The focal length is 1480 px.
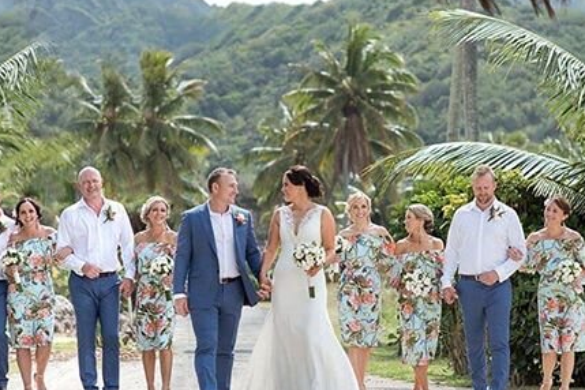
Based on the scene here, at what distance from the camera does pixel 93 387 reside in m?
13.5

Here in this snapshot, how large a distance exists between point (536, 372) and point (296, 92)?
5454cm

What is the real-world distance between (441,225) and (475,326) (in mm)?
5737

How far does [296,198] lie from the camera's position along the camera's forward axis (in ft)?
41.2

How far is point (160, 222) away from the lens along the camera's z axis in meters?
13.6

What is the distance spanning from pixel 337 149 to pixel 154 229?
186ft

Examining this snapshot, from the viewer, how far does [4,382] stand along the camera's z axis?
567 inches

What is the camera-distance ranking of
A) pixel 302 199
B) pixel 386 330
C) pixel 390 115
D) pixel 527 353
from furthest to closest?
pixel 390 115
pixel 386 330
pixel 527 353
pixel 302 199

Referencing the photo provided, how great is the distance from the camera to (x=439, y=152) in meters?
17.2

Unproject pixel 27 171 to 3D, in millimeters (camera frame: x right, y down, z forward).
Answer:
(-8952, -807, 49967)

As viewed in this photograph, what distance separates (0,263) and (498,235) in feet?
15.6

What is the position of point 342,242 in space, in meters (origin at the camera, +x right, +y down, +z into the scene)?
(0.46, 0.43, 13.60)

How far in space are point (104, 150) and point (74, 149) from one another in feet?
22.9

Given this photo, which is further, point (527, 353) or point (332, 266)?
point (527, 353)

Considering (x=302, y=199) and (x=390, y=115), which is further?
(x=390, y=115)

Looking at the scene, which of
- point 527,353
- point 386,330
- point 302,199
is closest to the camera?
point 302,199

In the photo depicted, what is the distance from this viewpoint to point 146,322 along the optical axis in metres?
13.5

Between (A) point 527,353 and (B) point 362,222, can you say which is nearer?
(B) point 362,222

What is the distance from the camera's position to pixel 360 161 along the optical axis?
6992 cm

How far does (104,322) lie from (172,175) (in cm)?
5894

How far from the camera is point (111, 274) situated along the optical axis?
1369 centimetres

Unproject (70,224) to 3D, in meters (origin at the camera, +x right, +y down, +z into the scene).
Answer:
(-2.05, 0.27, 13.61)

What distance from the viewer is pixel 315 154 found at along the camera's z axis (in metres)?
69.6
